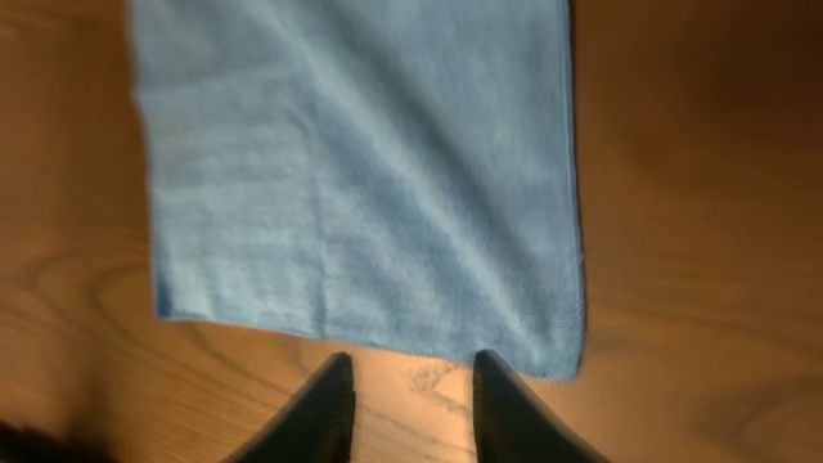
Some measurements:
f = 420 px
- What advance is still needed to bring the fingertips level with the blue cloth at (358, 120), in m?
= 0.166
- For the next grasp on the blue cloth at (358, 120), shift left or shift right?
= left
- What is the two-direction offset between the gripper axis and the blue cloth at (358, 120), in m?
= left: 0.029 and up: 0.030
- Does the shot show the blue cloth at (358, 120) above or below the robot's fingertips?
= above
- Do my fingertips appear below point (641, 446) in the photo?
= no
